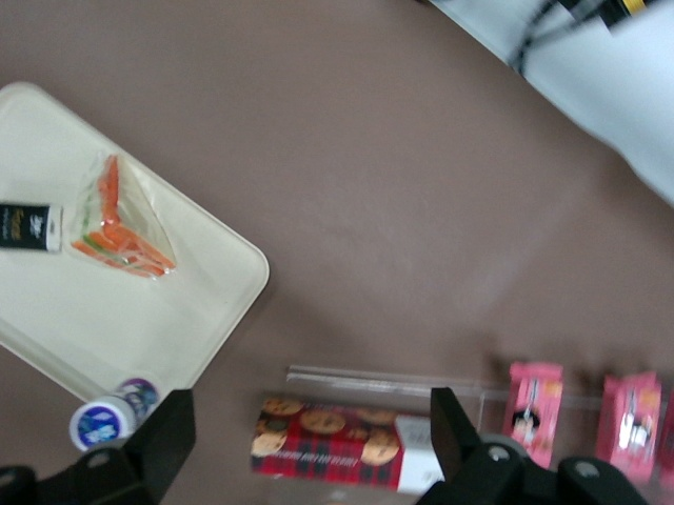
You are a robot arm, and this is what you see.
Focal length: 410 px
Query: how far is the red cookie box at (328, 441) away from the gripper tips
(A) 13.7 cm
(B) 26.5 cm
Result: (B) 26.5 cm
